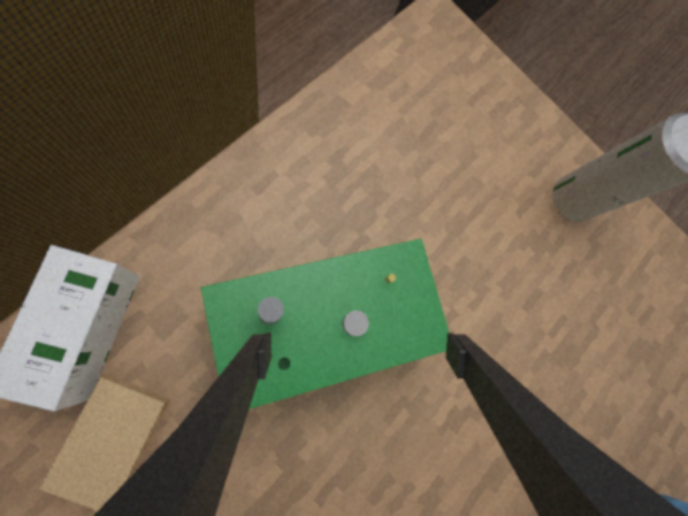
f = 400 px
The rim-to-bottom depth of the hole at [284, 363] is 1.3 cm.
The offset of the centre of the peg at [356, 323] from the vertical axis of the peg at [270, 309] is 6.1 cm.
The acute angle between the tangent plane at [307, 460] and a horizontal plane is 0 deg.
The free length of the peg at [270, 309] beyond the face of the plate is 4.6 cm.
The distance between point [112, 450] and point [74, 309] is 10.9 cm.
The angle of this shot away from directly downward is 16 deg.
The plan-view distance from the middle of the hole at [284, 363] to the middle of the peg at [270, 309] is 3.6 cm.
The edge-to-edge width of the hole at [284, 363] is 0.9 cm.
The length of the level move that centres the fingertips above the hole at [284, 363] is 2.5 cm.
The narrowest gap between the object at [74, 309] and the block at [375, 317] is 6.4 cm.
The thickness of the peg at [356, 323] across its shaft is 1.8 cm.
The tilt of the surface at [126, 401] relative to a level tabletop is 0 deg.
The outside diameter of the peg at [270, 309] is 1.5 cm.
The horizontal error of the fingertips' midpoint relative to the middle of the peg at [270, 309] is 3.8 cm.
